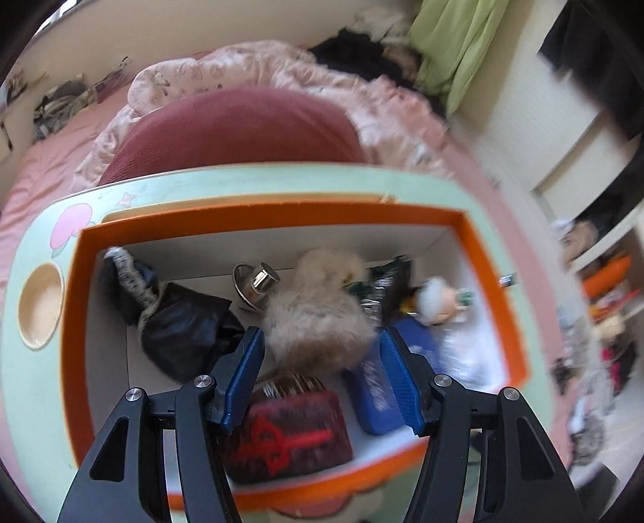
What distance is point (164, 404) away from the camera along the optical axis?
0.06m

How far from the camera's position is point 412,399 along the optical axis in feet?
0.23

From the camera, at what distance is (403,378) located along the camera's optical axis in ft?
0.26

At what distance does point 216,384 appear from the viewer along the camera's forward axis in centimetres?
7.1

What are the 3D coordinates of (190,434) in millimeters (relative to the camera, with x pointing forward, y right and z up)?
(49, -35, -45)

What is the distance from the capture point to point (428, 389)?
2.78 inches

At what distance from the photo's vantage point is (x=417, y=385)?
2.85 inches

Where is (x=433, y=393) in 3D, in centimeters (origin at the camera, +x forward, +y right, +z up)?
(6.8, 3.7, -4.1)

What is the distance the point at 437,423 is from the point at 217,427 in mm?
66

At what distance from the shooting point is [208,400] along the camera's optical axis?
0.216ft

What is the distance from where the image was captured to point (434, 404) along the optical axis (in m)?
0.07

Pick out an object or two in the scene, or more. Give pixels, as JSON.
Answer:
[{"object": "dark pouch", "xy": [185, 326]}, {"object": "box", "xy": [277, 213]}, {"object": "fluffy toy", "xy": [318, 322]}, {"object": "doll", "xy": [436, 299]}]
